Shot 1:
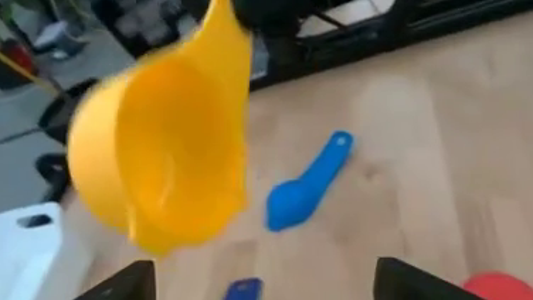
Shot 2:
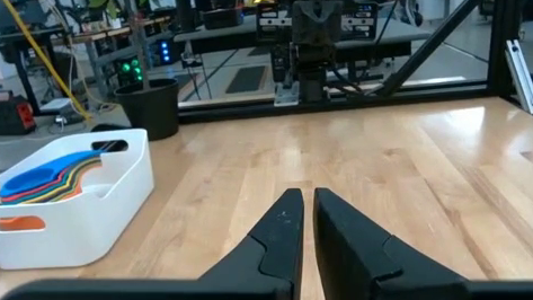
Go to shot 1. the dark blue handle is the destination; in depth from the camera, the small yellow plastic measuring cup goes farther
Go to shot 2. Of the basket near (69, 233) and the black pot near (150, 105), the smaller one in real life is the black pot.
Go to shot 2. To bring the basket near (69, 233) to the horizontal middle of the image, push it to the right.
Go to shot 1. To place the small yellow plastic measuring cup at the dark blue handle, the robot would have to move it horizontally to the right in the image.
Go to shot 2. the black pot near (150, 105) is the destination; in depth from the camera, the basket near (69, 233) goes farther
